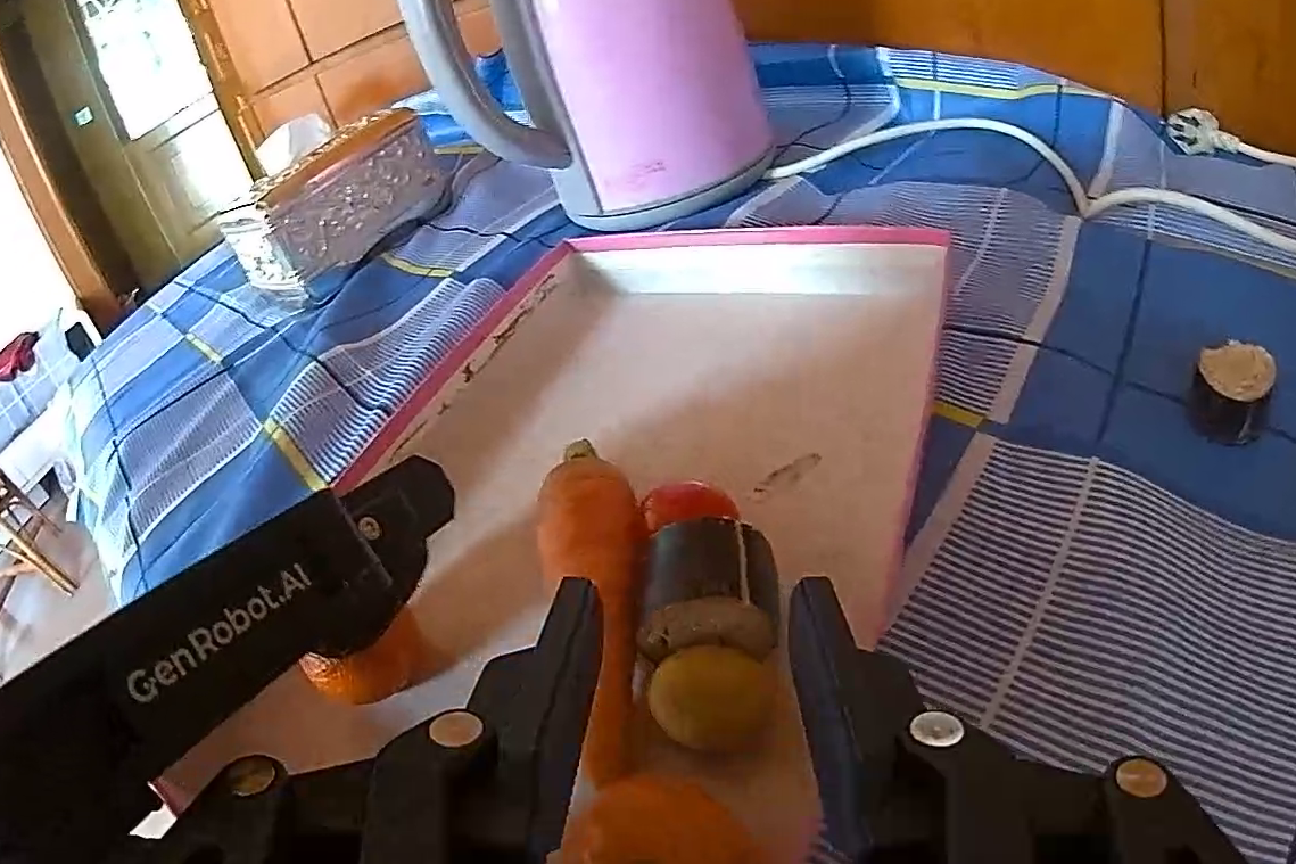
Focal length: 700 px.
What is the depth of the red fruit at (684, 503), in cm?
19.1
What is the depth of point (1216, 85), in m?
0.330
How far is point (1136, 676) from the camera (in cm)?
14.5
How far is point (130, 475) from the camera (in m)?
0.352
